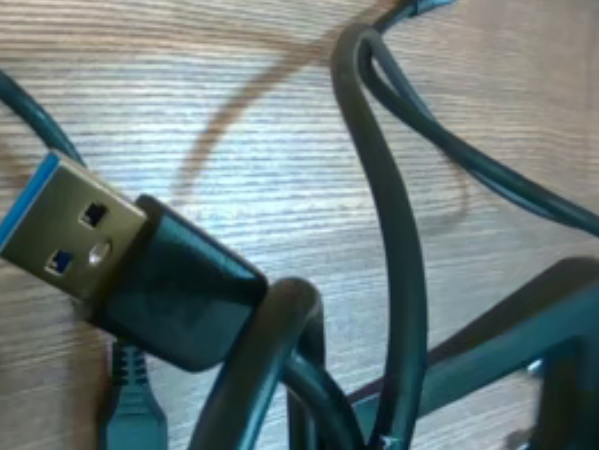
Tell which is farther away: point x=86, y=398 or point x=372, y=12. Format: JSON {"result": "point x=372, y=12"}
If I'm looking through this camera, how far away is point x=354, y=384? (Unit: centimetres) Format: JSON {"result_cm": 29.4}
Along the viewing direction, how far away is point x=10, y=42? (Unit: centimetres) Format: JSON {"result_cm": 18.7}
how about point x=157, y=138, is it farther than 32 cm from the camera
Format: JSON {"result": false}
